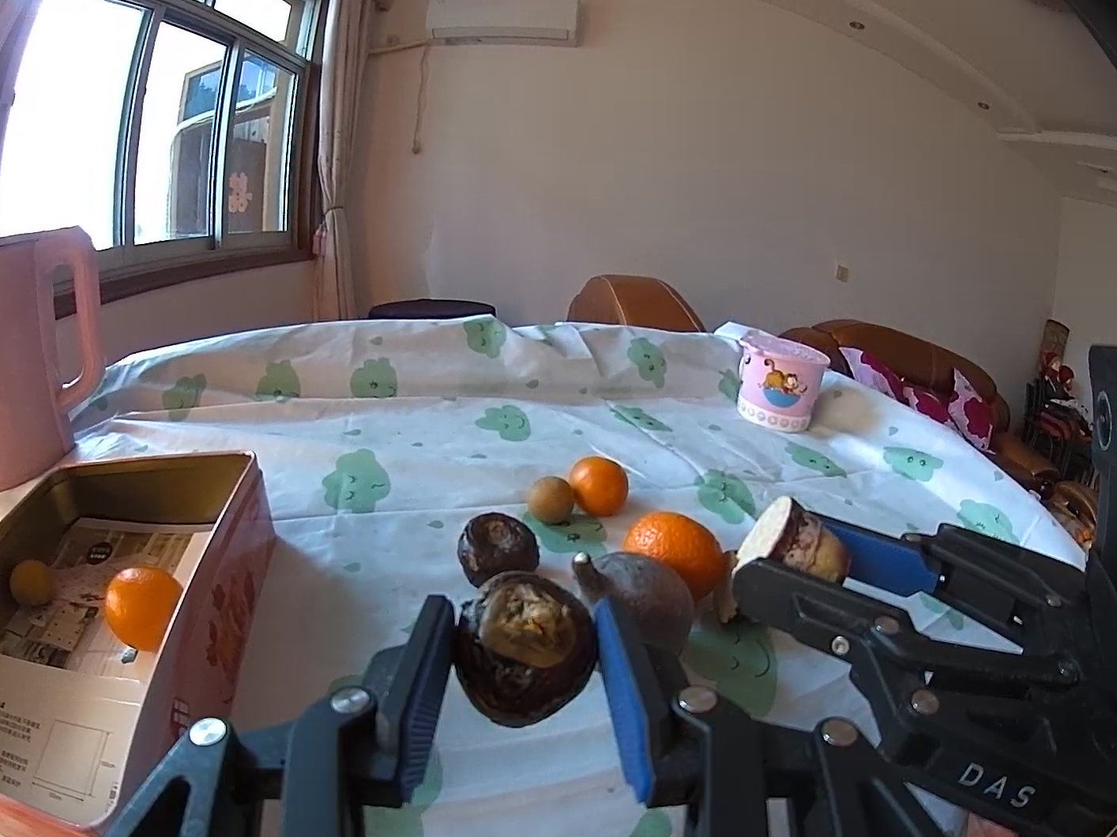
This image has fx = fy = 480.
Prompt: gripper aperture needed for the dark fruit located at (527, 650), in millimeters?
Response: I'd say 36 mm.

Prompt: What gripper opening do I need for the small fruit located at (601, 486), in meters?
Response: Around 0.032 m across.

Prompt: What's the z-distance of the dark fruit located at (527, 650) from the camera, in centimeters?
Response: The camera is 10.6 cm from the dark fruit located at (527, 650).

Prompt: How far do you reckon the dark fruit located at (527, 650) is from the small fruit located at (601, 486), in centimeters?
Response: Close to 17.1 cm.

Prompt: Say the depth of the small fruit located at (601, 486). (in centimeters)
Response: I'd estimate 26.7 cm.

